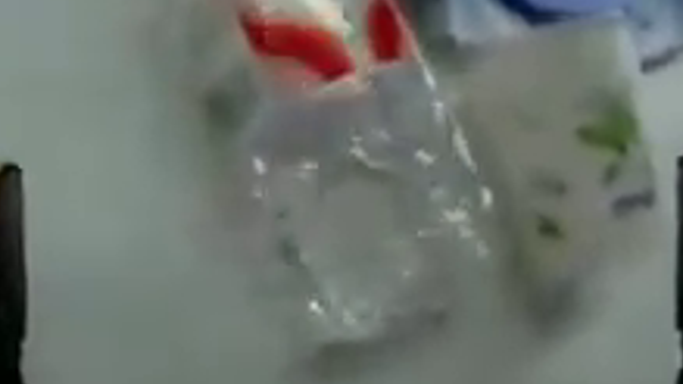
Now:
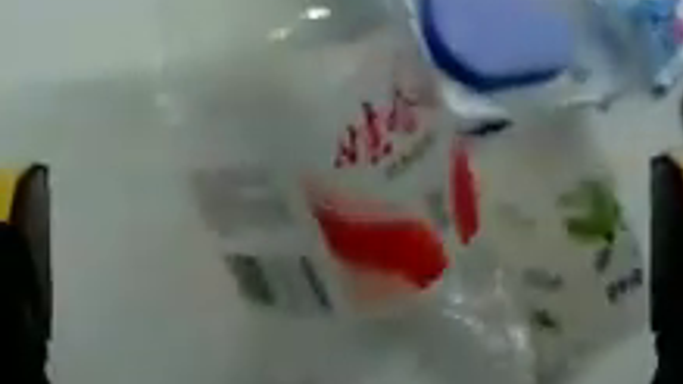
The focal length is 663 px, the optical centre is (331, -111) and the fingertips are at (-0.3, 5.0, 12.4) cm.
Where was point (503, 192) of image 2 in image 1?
[513, 93]
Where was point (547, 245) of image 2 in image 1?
[553, 147]
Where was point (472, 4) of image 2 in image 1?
out of view
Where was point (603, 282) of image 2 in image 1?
[611, 195]
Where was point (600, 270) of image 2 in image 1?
[608, 182]
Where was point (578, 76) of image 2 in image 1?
[641, 24]
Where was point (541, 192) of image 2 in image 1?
[553, 96]
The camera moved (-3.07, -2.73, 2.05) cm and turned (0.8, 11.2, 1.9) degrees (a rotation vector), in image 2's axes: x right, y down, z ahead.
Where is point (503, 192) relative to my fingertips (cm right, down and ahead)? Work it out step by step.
Same point in image 1: (513, 93)
Lens distortion: large, but it mostly cancels out here
Corrected for the turn = (513, 93) rotated by (-0.8, -11.2, -1.9) degrees = (386, 92)
Shift in x = 386 - 503 = -117 px
Pixels from centre = 386 - 331 = 55 px
Depth = (focal length * move right - pixels from centre * move ahead) / shift = (663 * (-3.07) - 55 * 2.05) / (-117) = (-2035.41 - 112.75) / (-117) = -2148.16 / (-117) = 18.4 cm
Right of the camera: about 5.3 cm
Down from the camera: about 9.3 cm
Offset = (right, down, depth) - fingertips = (5.3, 9.3, 18.4) - (-0.3, 5.0, 12.4) = (5.6, 4.3, 6.0) cm
Between the fingers? no
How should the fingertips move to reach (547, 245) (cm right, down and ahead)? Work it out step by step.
Same point in image 1: (553, 147)
Lens distortion: too large to triangulate
Estimated depth: about 17.3 cm
Right of the camera: about 6.6 cm
Down from the camera: about 10.8 cm
Offset = (right, down, depth) - fingertips = (6.6, 10.8, 17.3) - (-0.3, 5.0, 12.4) = (6.9, 5.8, 4.9) cm
Between the fingers? no
